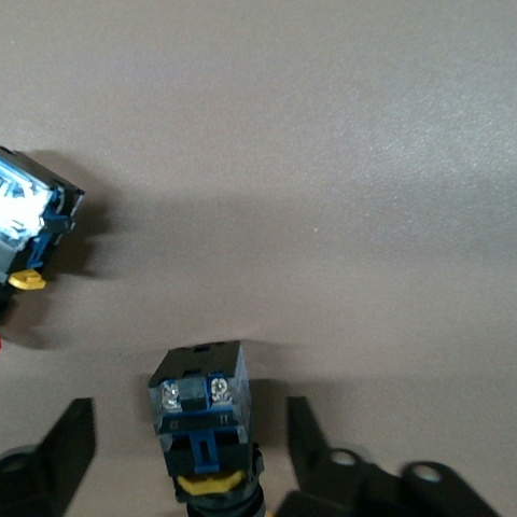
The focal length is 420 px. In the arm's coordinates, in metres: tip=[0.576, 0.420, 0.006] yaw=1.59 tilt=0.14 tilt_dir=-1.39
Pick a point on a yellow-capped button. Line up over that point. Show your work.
Yellow-capped button: at (206, 420)
Going straight down, the gripper lands at: (190, 411)
Gap right in the image ≈ 0.011 m
Gap up in the image ≈ 0.011 m, after correcting for the viewing angle (in raw pixels, the point is below the landing spot)
Image right, in the arm's axes = (cos(yaw), sin(yaw)) = (cos(1.59), sin(1.59)) = (-0.019, 1.000)
Image up, in the arm's axes = (-sin(yaw), cos(yaw)) = (-1.000, -0.019)
Move = gap right × image right + gap up × image up = 0.011 × (-0.019, 1.000) + 0.011 × (-1.000, -0.019) = (-0.011, 0.011) m
New position = tip + move = (0.576, 0.420) + (-0.011, 0.011) = (0.565, 0.431) m
Length of the move = √((-0.011)² + 0.011²) = 0.016 m
Lined up before moving (within 0.02 m)? 0.016 < 0.02, so yes
